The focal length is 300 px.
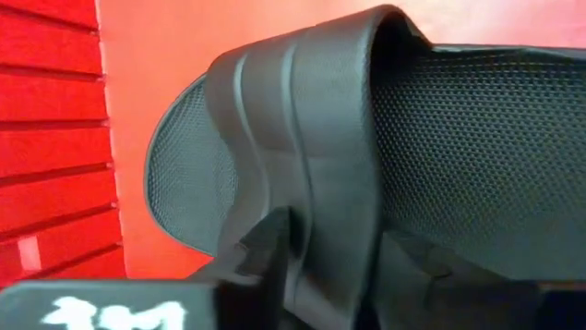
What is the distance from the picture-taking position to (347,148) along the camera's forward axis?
8.8cm

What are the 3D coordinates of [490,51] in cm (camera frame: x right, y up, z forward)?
(6.4, 3.7, 9.6)

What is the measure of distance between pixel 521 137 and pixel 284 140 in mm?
78

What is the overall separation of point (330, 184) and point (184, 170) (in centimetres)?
8.8

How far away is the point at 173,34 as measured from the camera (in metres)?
0.170

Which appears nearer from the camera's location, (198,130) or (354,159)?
(354,159)

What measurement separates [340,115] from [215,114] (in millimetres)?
62

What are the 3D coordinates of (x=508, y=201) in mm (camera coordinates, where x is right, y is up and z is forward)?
(73, -13, 100)

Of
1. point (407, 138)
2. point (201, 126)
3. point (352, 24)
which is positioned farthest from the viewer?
point (201, 126)

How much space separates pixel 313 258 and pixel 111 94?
0.176m

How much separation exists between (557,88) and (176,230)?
16.6 centimetres

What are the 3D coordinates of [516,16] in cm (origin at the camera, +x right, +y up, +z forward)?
(8.2, 5.5, 10.9)

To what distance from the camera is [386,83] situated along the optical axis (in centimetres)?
11.0

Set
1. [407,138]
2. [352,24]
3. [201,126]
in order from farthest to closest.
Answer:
[201,126]
[407,138]
[352,24]

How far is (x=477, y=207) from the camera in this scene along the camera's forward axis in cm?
10.4

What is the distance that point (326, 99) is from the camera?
0.089 meters

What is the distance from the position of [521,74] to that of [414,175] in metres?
0.046

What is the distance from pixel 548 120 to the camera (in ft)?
0.305

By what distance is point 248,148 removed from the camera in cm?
12.0

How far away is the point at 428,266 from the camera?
6.2 cm

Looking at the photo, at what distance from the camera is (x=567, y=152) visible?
0.303 feet

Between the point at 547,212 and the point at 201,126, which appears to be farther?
the point at 201,126

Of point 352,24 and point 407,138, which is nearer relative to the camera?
point 352,24
